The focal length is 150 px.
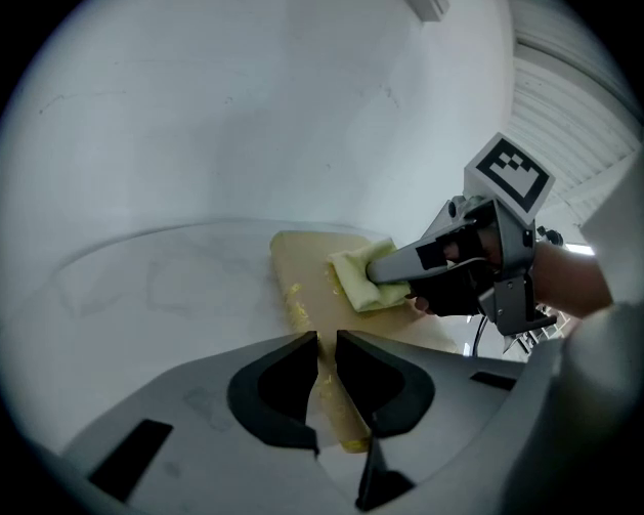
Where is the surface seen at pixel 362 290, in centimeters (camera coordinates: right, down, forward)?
(3.9, 3.1, 14.2)

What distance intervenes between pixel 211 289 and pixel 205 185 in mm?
143

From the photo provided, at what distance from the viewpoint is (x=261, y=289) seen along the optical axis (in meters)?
0.165

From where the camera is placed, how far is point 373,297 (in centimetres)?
13.7

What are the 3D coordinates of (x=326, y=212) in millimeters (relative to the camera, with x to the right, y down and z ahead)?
(9, -102, 339)

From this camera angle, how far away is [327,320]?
124 mm

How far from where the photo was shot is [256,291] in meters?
0.160

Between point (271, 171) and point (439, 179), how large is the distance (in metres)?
0.750

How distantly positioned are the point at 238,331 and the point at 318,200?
0.883ft

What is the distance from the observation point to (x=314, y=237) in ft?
0.668

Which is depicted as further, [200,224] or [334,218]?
[334,218]

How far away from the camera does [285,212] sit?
281mm

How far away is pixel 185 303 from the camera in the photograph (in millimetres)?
114

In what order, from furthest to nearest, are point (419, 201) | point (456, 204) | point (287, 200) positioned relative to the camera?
point (419, 201) > point (287, 200) > point (456, 204)

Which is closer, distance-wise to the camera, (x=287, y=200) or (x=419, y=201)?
(x=287, y=200)

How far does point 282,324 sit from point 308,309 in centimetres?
4.3

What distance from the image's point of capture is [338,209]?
355 mm

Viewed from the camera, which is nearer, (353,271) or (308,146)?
(353,271)

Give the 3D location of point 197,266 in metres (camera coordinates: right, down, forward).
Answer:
(-0.140, 0.010, 0.146)

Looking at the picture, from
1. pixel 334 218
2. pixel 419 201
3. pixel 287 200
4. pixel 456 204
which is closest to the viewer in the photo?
pixel 456 204

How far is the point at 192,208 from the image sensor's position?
179 millimetres

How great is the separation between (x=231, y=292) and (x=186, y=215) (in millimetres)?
146

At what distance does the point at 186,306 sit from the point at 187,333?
26 millimetres
